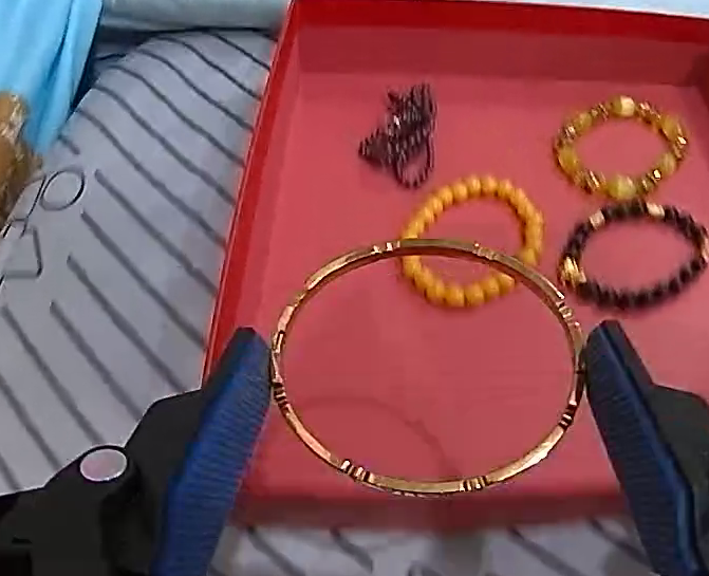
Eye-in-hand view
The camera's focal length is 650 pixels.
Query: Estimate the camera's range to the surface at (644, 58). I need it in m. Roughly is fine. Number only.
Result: 0.31
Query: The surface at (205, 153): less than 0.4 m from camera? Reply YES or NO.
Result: YES
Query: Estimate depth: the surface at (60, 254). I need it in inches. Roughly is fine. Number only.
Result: 11
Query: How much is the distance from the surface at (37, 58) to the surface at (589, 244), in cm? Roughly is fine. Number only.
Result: 30
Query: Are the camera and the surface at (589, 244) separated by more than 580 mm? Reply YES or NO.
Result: NO
